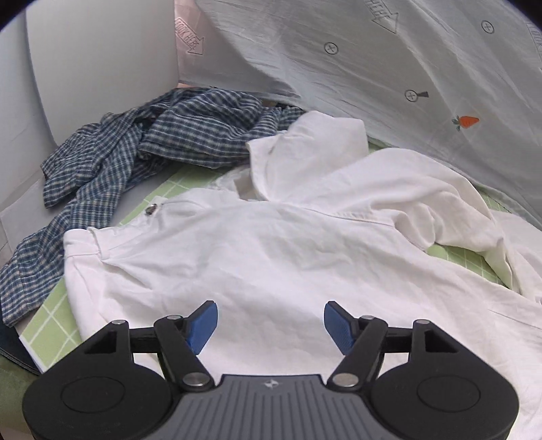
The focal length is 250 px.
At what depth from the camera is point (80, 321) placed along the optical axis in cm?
17.1

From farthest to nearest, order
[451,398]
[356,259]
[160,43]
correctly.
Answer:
[160,43] > [356,259] > [451,398]

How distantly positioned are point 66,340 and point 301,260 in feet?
0.794

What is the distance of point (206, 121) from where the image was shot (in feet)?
1.029

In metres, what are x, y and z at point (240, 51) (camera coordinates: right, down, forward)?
(-0.069, -0.444, 0.450)

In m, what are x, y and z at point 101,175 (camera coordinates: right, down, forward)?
(-0.230, -0.097, 0.280)

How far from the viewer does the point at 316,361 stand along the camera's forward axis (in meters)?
0.185

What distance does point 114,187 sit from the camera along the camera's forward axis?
27.9cm

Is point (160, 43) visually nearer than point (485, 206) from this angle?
No

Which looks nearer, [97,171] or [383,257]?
[383,257]

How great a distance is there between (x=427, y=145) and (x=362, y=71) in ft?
0.699

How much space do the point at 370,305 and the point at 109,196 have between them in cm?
32.1

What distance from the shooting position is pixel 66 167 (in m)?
0.283

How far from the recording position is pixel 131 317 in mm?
190

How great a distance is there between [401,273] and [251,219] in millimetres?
157

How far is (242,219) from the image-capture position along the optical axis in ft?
0.783

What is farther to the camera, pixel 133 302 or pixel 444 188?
pixel 444 188

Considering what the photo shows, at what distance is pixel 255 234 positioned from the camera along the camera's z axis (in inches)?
8.91

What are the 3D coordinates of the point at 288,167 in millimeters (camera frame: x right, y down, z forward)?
(21, -93, 286)

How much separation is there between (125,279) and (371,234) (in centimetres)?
23.9

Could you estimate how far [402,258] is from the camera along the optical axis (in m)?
0.228

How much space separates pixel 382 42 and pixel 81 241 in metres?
0.582

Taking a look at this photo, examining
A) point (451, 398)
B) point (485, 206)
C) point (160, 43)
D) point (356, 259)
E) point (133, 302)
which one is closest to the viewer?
point (451, 398)
